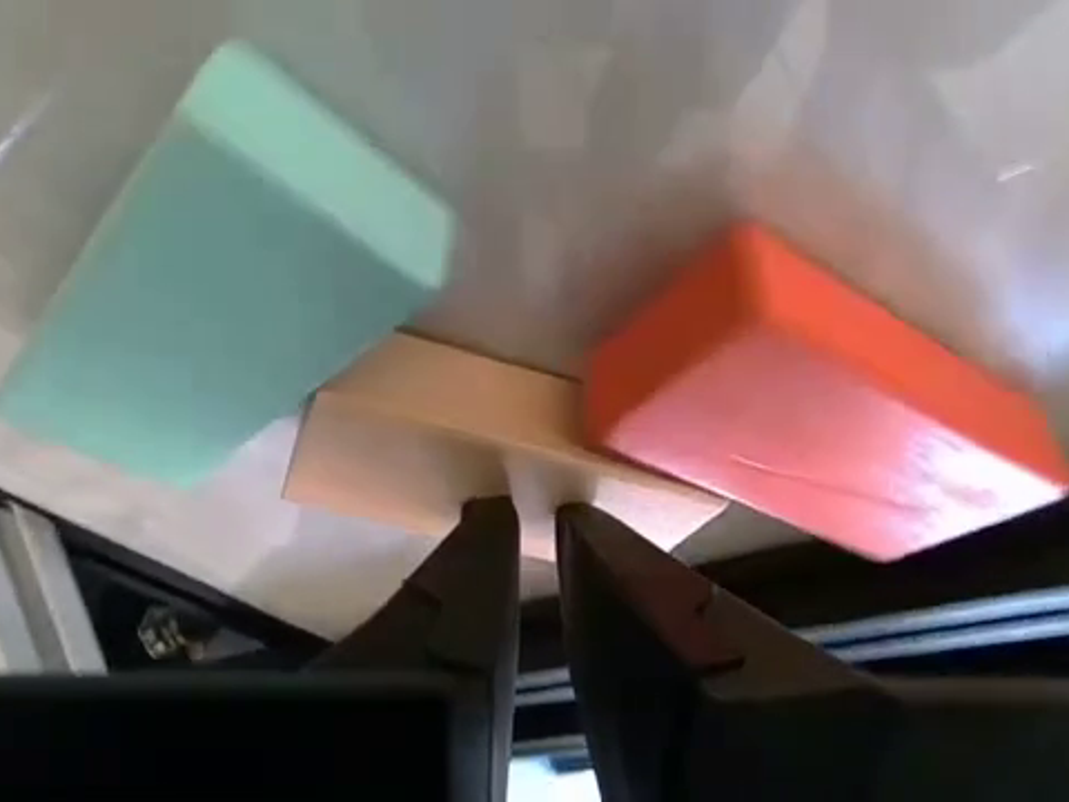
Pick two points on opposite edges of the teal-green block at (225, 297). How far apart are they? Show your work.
Real size ≈ 2.9 cm
Endpoints: (102, 217), (337, 371)
Size in pixels = √((337 - 102)² + (371 - 217)²) = 281 px
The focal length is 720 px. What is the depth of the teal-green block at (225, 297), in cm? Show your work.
Depth = focal length × real size / size in pixels = 720 × 2.9 / 281 = 7.4 cm
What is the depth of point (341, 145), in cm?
7.4
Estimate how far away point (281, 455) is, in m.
0.128
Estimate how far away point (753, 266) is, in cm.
8.0
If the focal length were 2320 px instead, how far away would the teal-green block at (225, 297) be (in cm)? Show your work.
Depth = focal length × real size / size in pixels = 2320 × 2.9 / 281 = 23.9 cm
